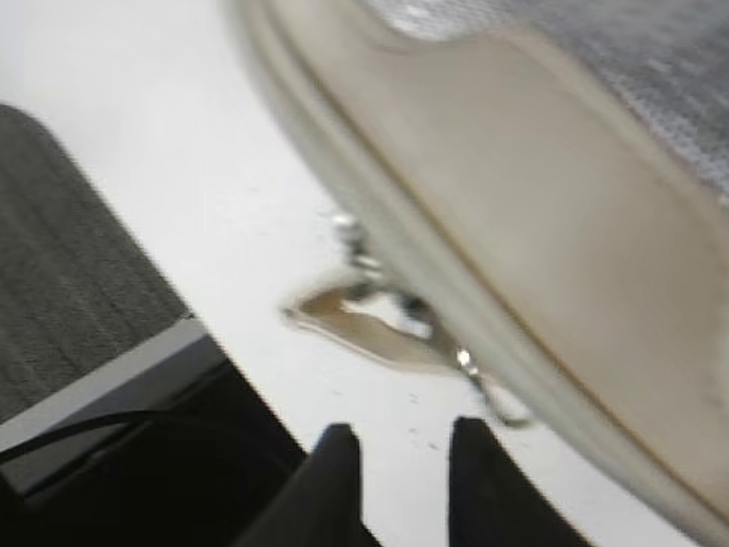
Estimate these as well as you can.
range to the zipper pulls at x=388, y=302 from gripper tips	0.129 m
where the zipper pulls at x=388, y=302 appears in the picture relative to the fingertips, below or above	above
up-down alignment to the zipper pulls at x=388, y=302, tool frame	down 0.020 m
